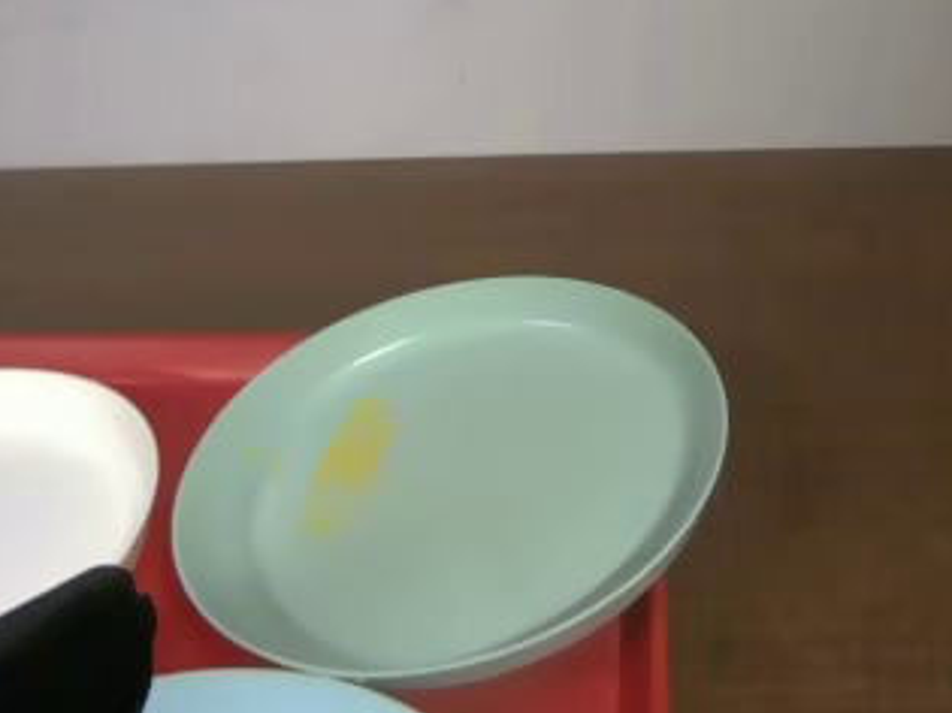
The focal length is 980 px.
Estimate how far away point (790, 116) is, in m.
0.627
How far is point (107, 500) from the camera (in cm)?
34.5
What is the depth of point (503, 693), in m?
0.280
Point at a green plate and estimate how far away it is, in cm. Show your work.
Location: (448, 478)
Edge pixels: (183, 573), (725, 393)
Span in pixels = sqrt((725 - 183)^2 + (573 - 393)^2) = 571 px
Physical span: about 18.4 cm
Distance = focal length * physical span / span in pixels = 980 * 18.4 / 571 = 31.6 cm
